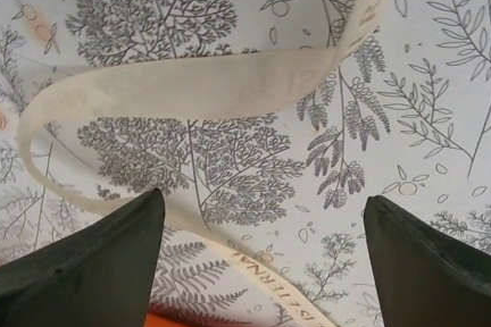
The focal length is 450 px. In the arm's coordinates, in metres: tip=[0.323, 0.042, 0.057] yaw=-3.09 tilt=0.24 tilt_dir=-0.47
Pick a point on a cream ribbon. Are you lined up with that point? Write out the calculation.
Cream ribbon: at (259, 83)
Where the gripper would land: (289, 117)
Error right in the image ≈ -0.012 m
Error up in the image ≈ 0.016 m
Image right, in the arm's axes = (cos(yaw), sin(yaw)) = (cos(-3.09), sin(-3.09)) = (-0.999, -0.052)
Image up, in the arm's axes = (-sin(yaw), cos(yaw)) = (0.052, -0.999)
Move = error right × image right + error up × image up = -0.012 × (-0.999, -0.052) + 0.016 × (0.052, -0.999) = (0.013, -0.015) m
Target = tip + move = (0.323, 0.042) + (0.013, -0.015) = (0.336, 0.027) m
Length of the move = √(0.013² + (-0.015)²) = 0.01985 m
Lined up (within 0.02 m)? 0.01985 < 0.02, so yes
